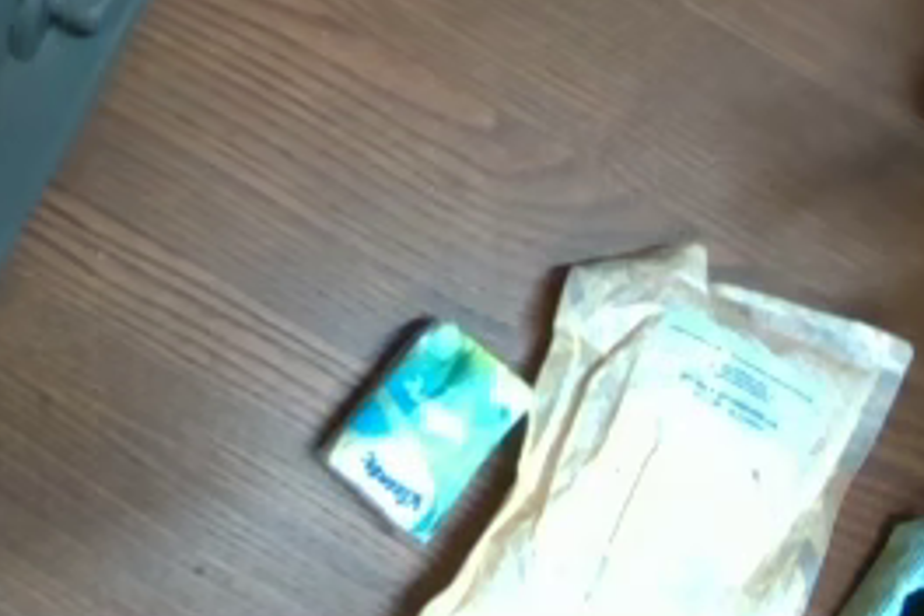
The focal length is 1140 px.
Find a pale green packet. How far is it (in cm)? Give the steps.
Position in the image: (442, 407)
Endpoints: (370, 501), (485, 351)
Apparent size = sqrt((485 - 370)**2 + (501 - 351)**2) = 189 px
Actual size ~ 7.3 cm
Distance from the camera = focal length * actual size / apparent size = 1140 * 7.3 / 189 = 44.0 cm
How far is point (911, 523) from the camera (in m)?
0.48
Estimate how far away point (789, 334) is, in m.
0.48
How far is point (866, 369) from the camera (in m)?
0.48
